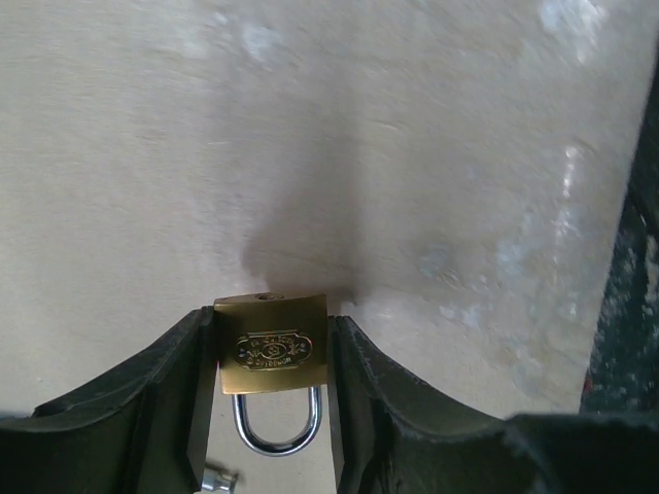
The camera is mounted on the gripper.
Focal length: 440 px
Out of the spot at <39, 372> and the spot at <585, 34>, which one is the farther away? Given the spot at <39, 372> and the spot at <585, 34>, the farther one from the lens is the spot at <39, 372>.
Answer this for the image: the spot at <624, 160> closer to the camera than the spot at <116, 313>? Yep
What's the range from the camera to the spot at <528, 165>? Measure in meters. The spot at <528, 165> has a depth from the camera of 0.134 m.
how far away is the spot at <125, 304> from the camera in this shot
Measure in meters. The camera is separated from the spot at <125, 304> by 0.180 m.
Depth reading at the spot at <639, 32>? Measure in meters. The camera sees the spot at <639, 32> at a depth of 0.116 m.
Give the 3D distance separating the spot at <585, 34> and the spot at <116, 313>. Measure in meters. Taking depth into account, the spot at <585, 34> and the spot at <116, 313> are 0.189 m apart.
